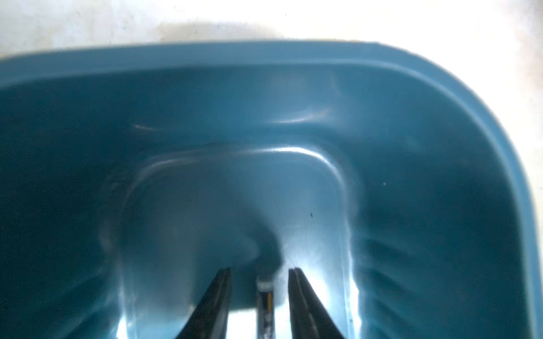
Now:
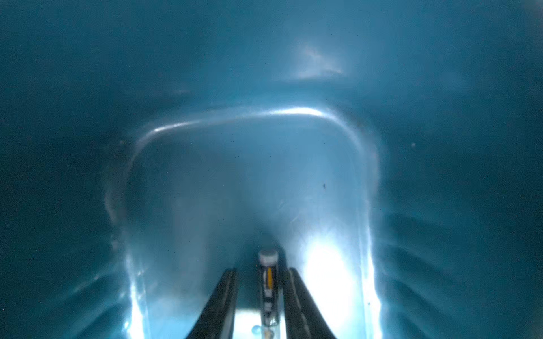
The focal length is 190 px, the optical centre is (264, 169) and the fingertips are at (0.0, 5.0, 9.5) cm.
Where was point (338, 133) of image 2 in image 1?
[324, 169]
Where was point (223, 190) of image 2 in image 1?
[217, 218]
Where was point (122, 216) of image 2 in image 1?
[115, 243]
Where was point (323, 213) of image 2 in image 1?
[311, 239]
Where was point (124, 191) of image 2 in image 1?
[120, 220]
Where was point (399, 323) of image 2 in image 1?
[377, 337]
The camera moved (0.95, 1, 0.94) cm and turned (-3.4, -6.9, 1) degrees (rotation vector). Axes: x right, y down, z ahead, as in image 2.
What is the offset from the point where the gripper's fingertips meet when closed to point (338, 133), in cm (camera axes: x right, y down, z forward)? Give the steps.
Same point in image 1: (324, 169)
Lens distortion: small, but non-square pixels can throw off triangulation
Estimated depth ~ 9.7 cm
Right of the camera = (x - centre x) * depth / focal length = (338 - 264) * 9.7 / 190 = 3.8 cm
Down from the camera = (y - centre y) * depth / focal length = (133 - 169) * 9.7 / 190 = -1.8 cm
From the fingertips = (right, down, depth) - fingertips = (3.8, -1.8, 9.7) - (0.0, 5.0, 9.5) = (3.8, -6.8, 0.2) cm
Would closing now pinch that exact spot? no
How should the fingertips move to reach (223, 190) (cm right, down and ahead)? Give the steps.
Same point in image 1: (217, 218)
Lens distortion: small
Corrected for the turn = (217, 218) rotated by (3.4, 6.9, -1) degrees = (242, 206)
Shift in x = 242 - 223 = 19 px
Pixels from centre = 242 - 264 = -22 px
Depth = (focal length * move right - pixels from centre * move ahead) / shift = (190 * 0.95 - (-22) * 0.94) / 19 = (180.5 - (-20.68)) / 19 = 201.18 / 19 = 10.6 cm
Right of the camera = (x - centre x) * depth / focal length = (223 - 264) * 10.6 / 190 = -2.3 cm
Down from the camera = (y - centre y) * depth / focal length = (190 - 169) * 10.6 / 190 = 1.2 cm
From the fingertips = (right, down, depth) - fingertips = (-2.3, 1.2, 10.6) - (0.0, 5.0, 9.5) = (-2.3, -3.8, 1.1) cm
Would closing now pinch that exact spot? no
